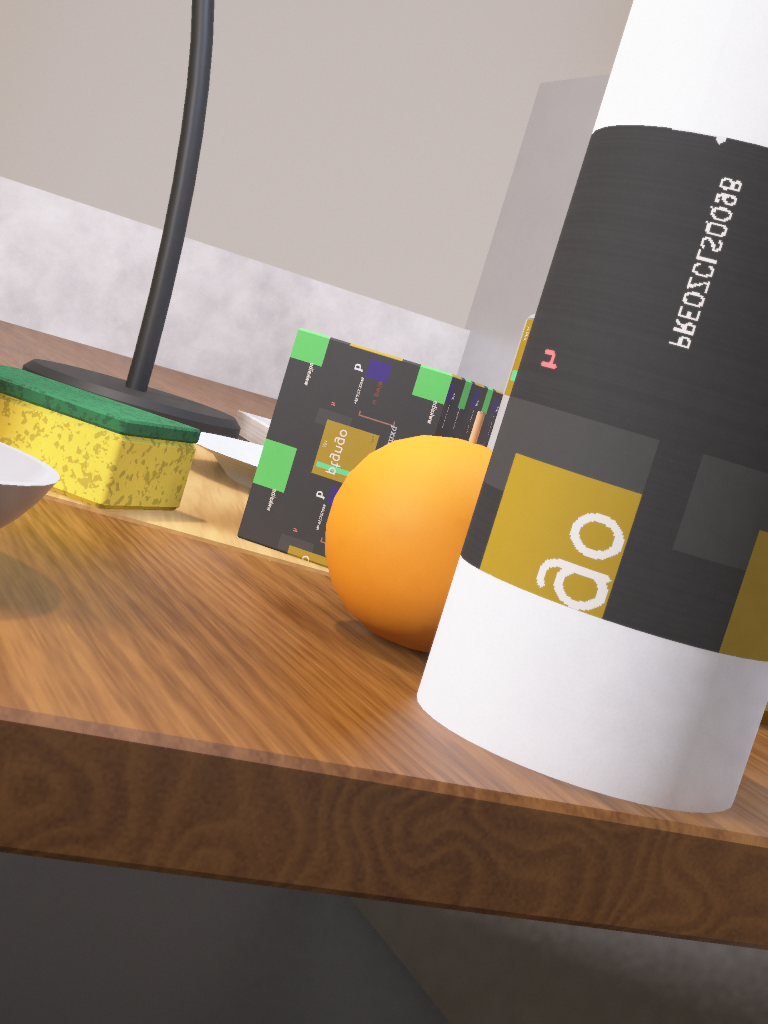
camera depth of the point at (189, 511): 595 millimeters.
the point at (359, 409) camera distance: 550 millimeters.
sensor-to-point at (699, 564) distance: 336 millimeters.
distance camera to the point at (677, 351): 333 millimeters.
